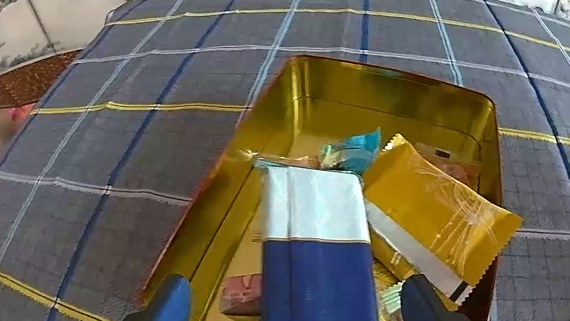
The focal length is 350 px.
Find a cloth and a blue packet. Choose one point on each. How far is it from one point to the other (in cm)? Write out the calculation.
Cloth: pixel (72, 211), depth ≈ 26.4 cm
Blue packet: pixel (320, 273), depth ≈ 15.2 cm
Offset across the image ≈ 21.1 cm
Depth offset = 26.4 - 15.2 = 11.2 cm
Total distance = √(offset across the image² + depth offset²) = √(21.1² + 11.2²) = 23.9 cm
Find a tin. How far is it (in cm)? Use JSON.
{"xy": [387, 87], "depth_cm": 27.5}
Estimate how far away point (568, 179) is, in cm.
24.3
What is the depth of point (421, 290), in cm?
9.2
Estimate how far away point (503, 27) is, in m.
0.405
